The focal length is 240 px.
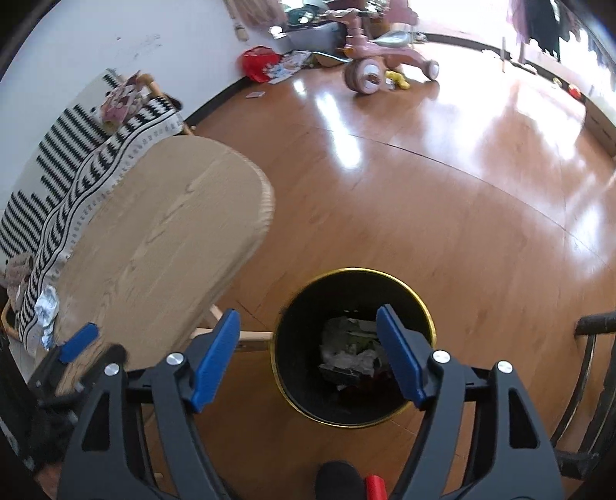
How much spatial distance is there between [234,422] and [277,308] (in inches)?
14.18

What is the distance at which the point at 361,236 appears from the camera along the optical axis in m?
0.674

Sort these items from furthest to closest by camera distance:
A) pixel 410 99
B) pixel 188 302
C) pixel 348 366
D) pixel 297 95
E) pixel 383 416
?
pixel 297 95 > pixel 410 99 > pixel 348 366 > pixel 383 416 > pixel 188 302

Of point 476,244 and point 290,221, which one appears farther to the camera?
point 290,221

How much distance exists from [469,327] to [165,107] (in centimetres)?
140.7

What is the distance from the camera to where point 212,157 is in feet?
0.993

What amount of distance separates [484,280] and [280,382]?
556 millimetres

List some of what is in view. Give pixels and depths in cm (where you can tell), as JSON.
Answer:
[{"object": "light wooden oval table", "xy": [161, 239], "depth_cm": 25.0}, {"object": "pink tricycle", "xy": [377, 57], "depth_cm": 91.9}, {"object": "dark chair", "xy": [605, 399]}, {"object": "black-and-white patterned sofa", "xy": [57, 184]}]

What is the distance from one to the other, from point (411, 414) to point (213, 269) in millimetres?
526

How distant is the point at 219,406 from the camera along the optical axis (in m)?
0.527

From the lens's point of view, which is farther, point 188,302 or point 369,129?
point 369,129

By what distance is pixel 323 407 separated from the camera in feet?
1.062

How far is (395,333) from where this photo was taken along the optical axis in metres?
0.089

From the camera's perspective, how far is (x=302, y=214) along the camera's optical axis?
2.549ft

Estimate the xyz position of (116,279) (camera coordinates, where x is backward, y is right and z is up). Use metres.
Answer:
(-0.249, -0.275, -0.039)

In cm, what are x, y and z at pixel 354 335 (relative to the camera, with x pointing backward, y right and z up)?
(-47.6, 9.6, -17.7)

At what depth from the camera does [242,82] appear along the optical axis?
1.648 metres

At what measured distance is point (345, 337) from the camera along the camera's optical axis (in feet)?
1.565
